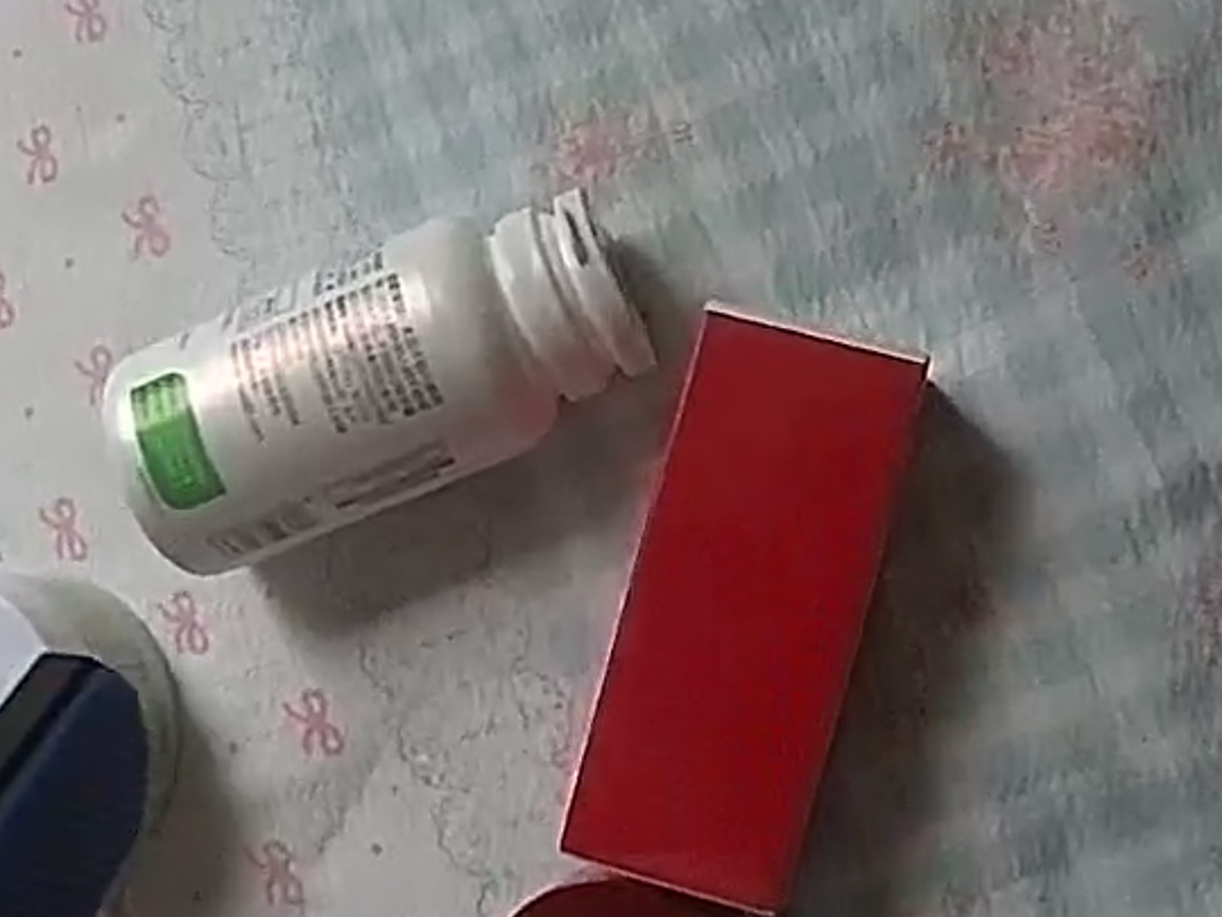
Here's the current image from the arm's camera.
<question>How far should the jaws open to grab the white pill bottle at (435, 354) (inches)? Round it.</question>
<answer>About 2 in.</answer>
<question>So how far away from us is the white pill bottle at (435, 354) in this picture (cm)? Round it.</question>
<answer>About 25 cm.</answer>
